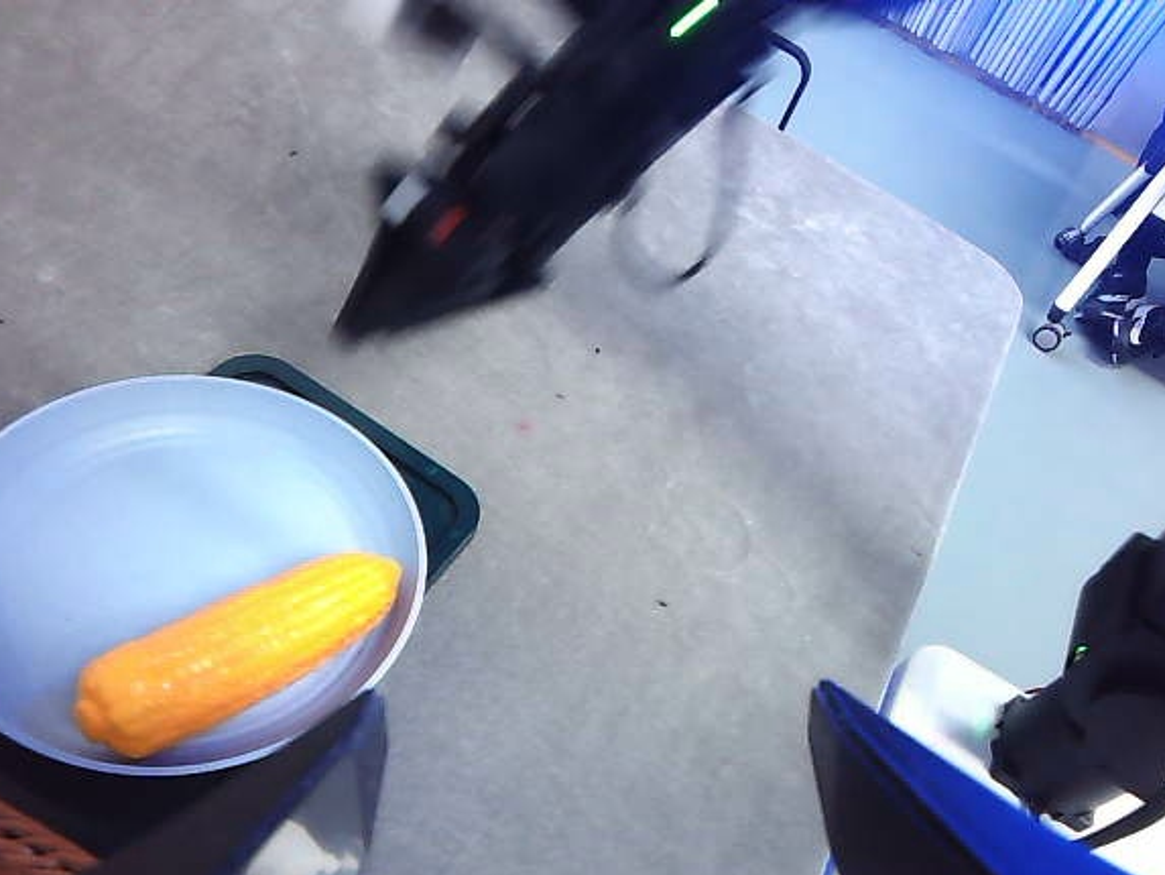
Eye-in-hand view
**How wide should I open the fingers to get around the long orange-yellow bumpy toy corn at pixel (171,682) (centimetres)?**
4.5 cm

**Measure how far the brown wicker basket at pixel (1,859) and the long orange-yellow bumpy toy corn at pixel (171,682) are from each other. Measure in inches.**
3.3 in

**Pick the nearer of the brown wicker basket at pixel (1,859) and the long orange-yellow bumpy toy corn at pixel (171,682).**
The brown wicker basket

